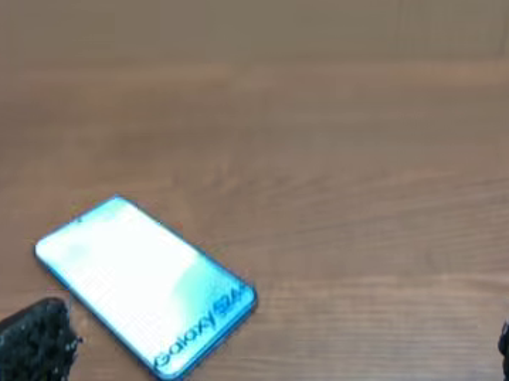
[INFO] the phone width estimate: 7.4 centimeters.
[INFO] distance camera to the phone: 29.0 centimeters.
